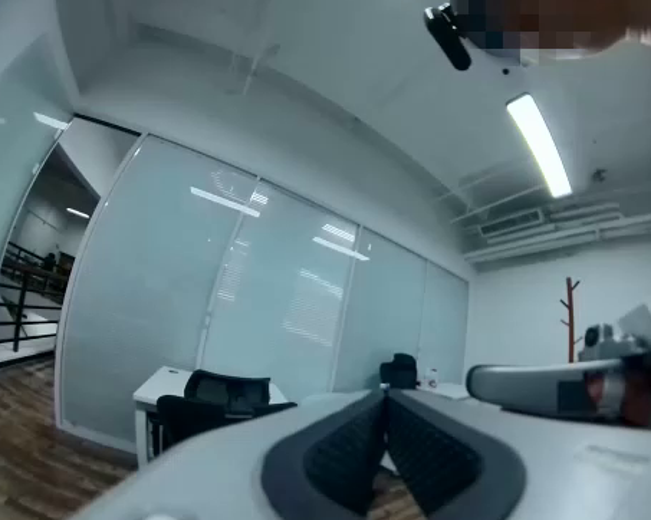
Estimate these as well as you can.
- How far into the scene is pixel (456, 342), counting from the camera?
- 2.725 metres.
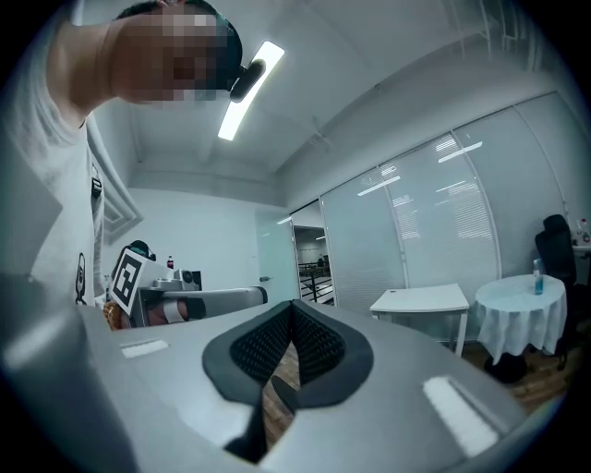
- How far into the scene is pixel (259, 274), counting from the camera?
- 2.648 metres.
